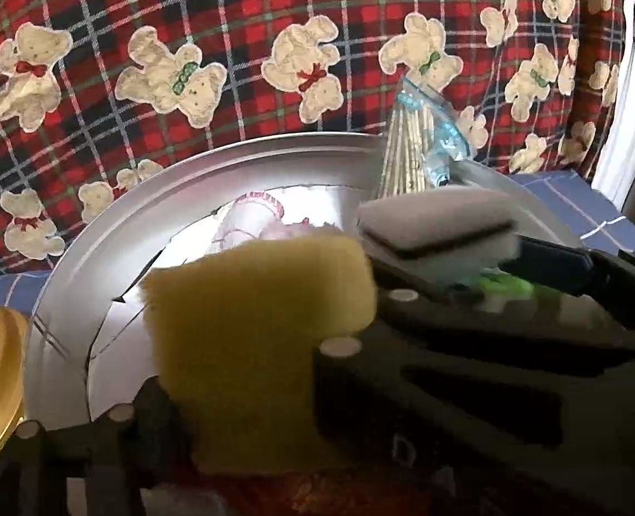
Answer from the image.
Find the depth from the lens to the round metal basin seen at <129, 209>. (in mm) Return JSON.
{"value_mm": 173}
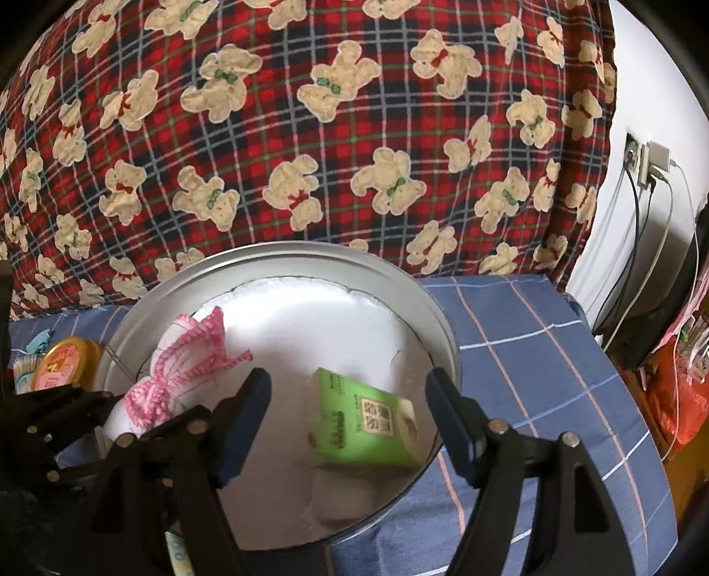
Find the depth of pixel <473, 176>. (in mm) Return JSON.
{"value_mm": 255}
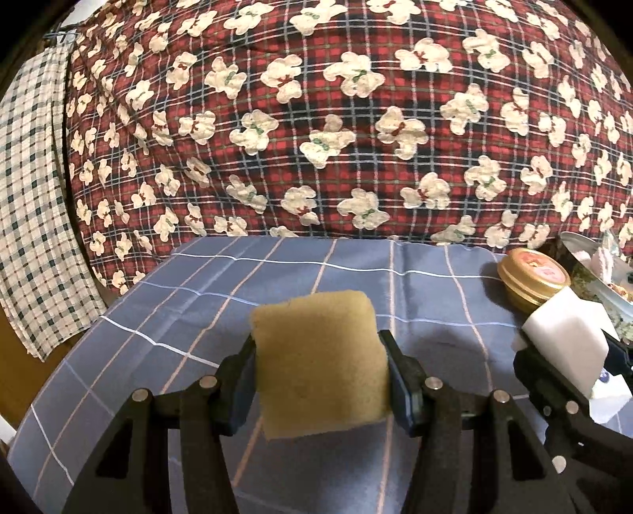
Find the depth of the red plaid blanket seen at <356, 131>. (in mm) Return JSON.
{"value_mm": 286}
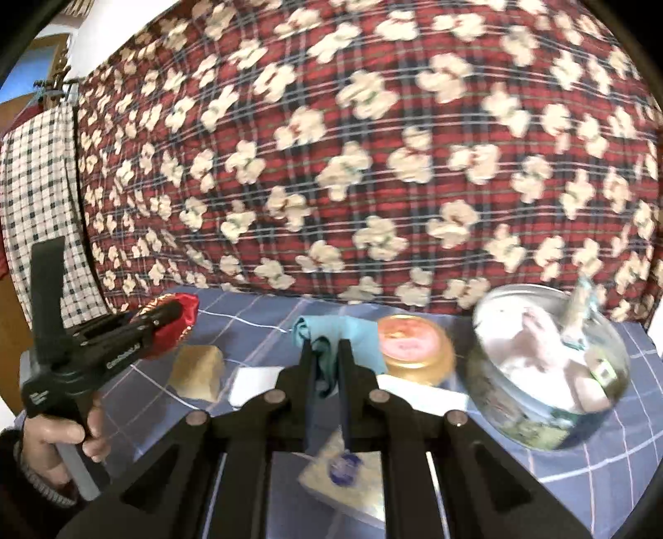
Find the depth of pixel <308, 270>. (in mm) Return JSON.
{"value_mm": 430}
